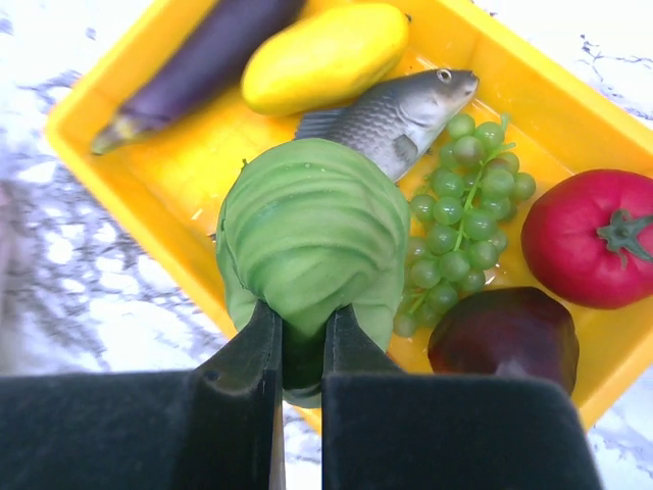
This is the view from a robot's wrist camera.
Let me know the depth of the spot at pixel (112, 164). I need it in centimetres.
roughly 29.8 centimetres
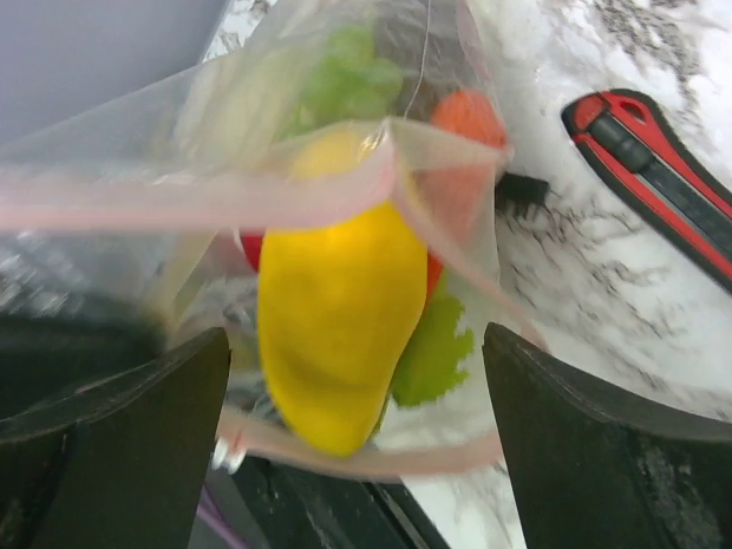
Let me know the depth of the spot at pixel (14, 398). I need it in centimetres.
roughly 11.6 centimetres
